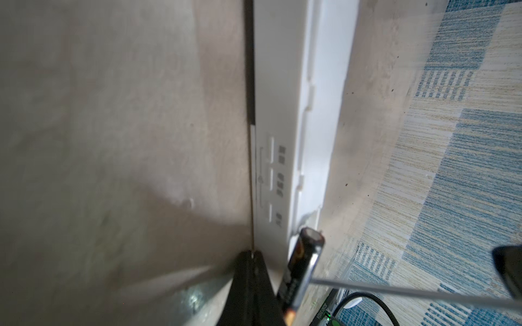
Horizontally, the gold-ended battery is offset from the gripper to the right.
